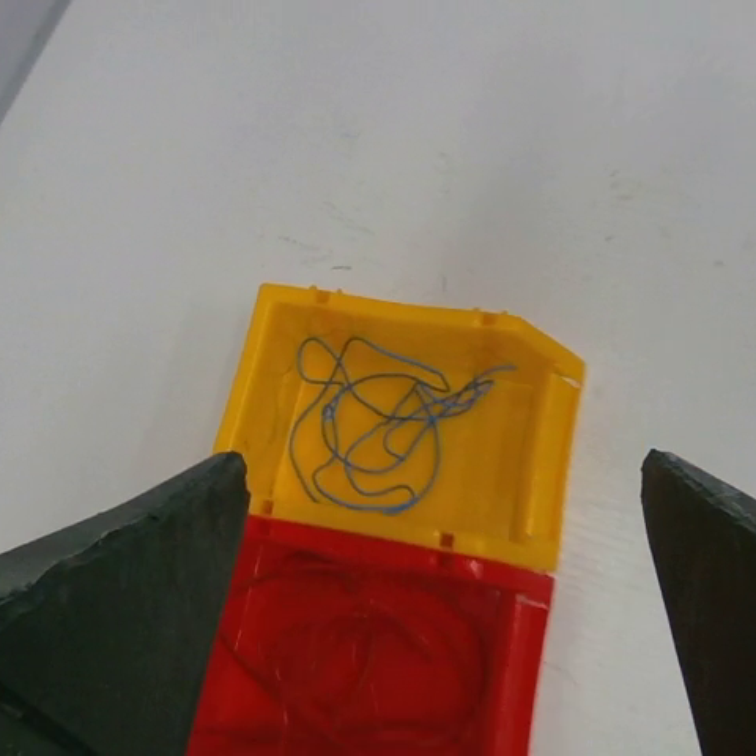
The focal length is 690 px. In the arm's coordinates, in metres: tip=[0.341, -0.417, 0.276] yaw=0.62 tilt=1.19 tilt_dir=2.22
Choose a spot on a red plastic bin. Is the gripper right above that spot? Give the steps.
Red plastic bin: pixel (378, 646)
Where the gripper would land: (475, 542)
Offset right in the image ≈ -0.056 m
Offset up in the image ≈ -0.050 m
Image right, in the arm's axes = (cos(yaw), sin(yaw)) = (cos(0.62), sin(0.62)) = (0.814, 0.581)
Image up, in the arm's axes = (-sin(yaw), cos(yaw)) = (-0.581, 0.814)
Move = offset right · image right + offset up · image up = -0.056 · (0.814, 0.581) + (-0.050) · (-0.581, 0.814) = (-0.017, -0.073) m
New position = tip + move = (0.341, -0.417) + (-0.017, -0.073) = (0.324, -0.490) m
Length of the move = √((-0.017)² + (-0.073)²) = 0.075 m
Lined up (within 0.02 m)? 0.075 ≥ 0.02, so no
